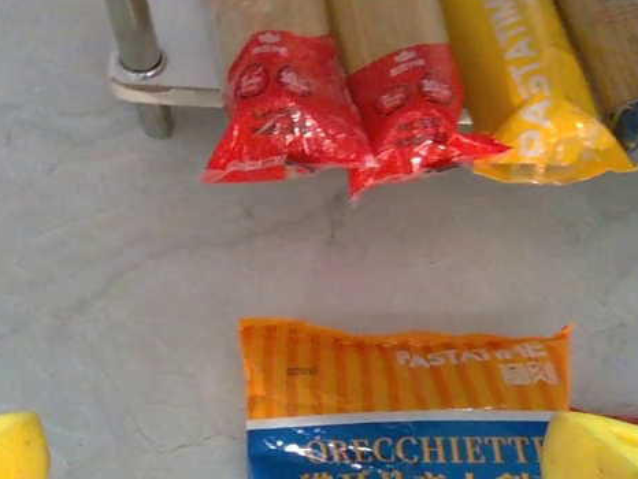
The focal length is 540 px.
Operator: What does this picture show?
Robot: It shows several long packages on a rack with a metal post at the top, an orange, white and blue packet lying on a grey surface below, and yellow gripper fingers at the bottom corners.
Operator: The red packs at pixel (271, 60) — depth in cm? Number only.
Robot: 26.7
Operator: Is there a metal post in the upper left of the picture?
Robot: Yes, there is a shiny metal post in the upper left.
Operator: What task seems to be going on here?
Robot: The gripper seems to be about to pick up or place a packet of food near the rack.
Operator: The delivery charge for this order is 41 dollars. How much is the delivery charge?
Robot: The delivery charge is 41 dollars.
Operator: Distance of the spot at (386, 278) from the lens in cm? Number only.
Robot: 35.0
